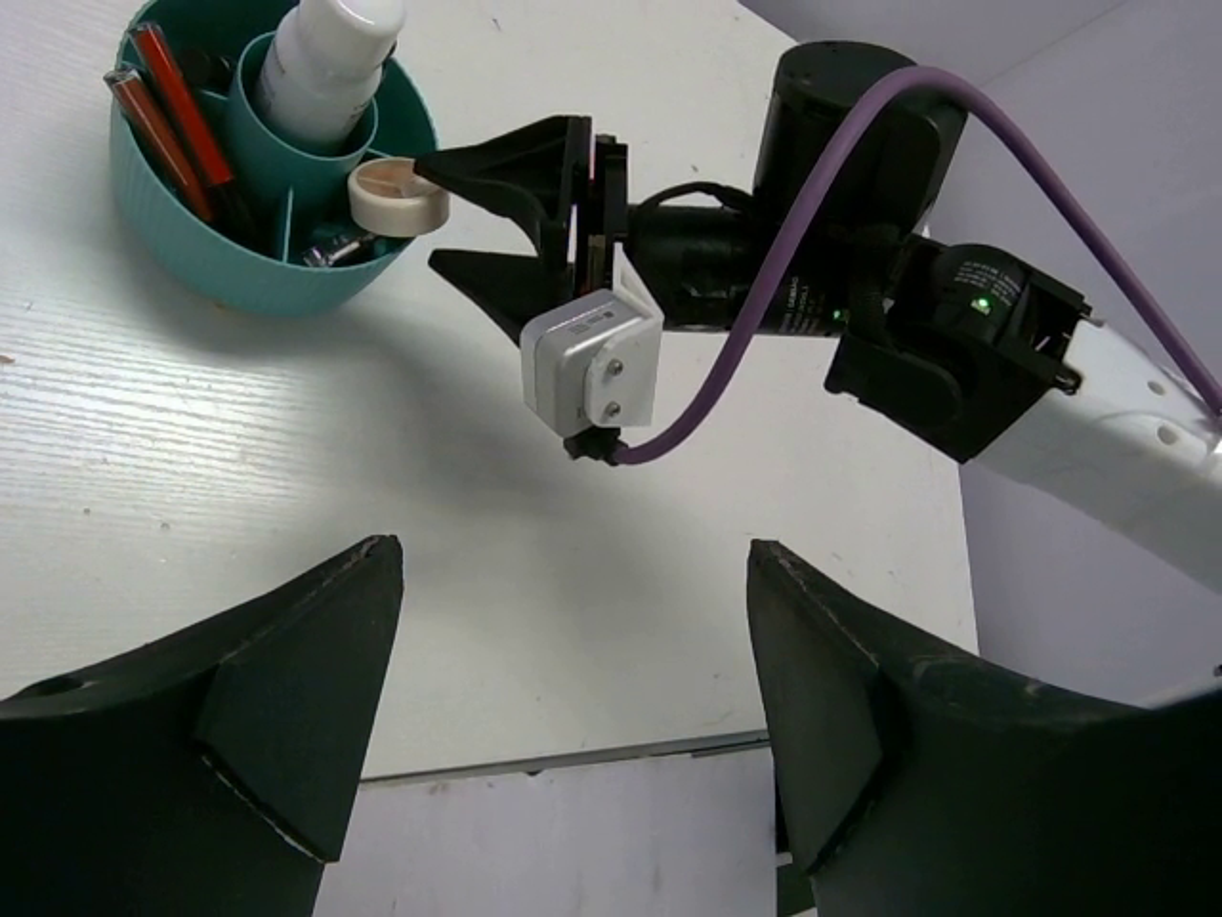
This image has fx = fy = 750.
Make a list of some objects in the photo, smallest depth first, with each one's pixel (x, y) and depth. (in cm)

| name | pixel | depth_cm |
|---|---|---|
| red pen | [126, 86] | 29.9 |
| red pen | [153, 48] | 30.0 |
| white plastic bottle | [321, 69] | 30.3 |
| teal round organizer | [294, 191] | 35.4 |

